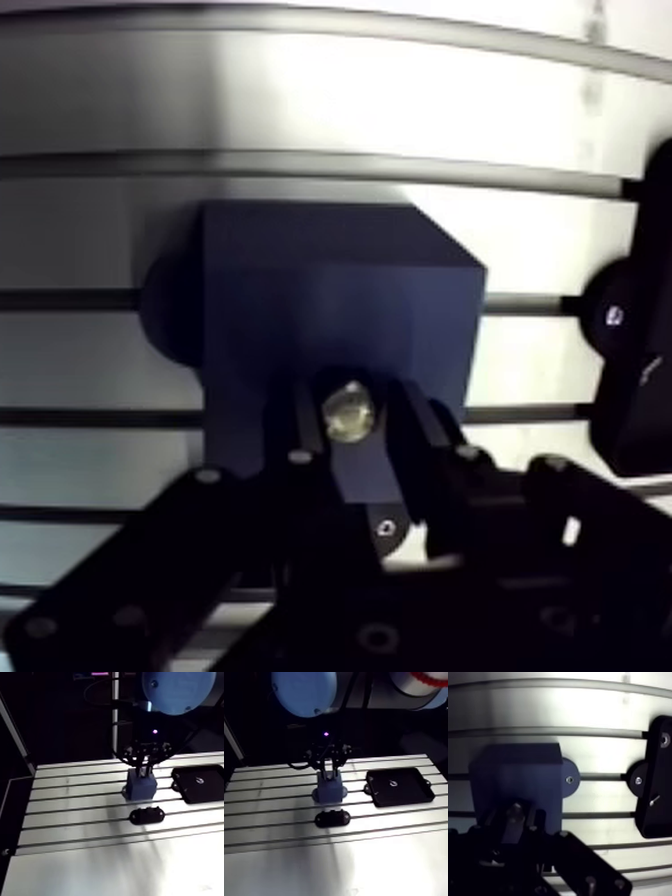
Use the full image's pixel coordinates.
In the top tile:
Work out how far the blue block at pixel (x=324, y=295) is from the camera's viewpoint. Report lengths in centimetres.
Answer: About 17.8 cm.
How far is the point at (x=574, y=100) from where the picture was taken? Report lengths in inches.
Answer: About 9.2 in.
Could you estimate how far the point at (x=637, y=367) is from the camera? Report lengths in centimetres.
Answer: About 26.7 cm.
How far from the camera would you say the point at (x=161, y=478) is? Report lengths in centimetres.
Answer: About 27.1 cm.
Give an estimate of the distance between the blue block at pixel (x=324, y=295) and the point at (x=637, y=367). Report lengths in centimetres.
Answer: About 15.9 cm.
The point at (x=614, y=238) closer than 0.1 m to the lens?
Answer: No.
